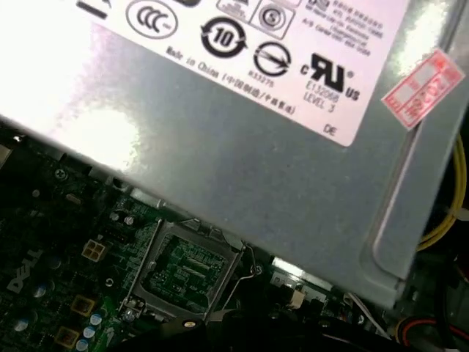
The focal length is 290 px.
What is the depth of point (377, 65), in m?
0.047
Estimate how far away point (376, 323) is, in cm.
17.3
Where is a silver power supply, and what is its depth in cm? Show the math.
Position in the image: (220, 162)
Edge pixels: (70, 154), (449, 154)
Size in the image = 449 - 70 = 379 px
Physical size ≈ 5.8 cm
Distance = focal length · physical size / size in the image = 290 · 5.8 / 379 = 4.4 cm
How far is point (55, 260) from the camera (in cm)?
16.7
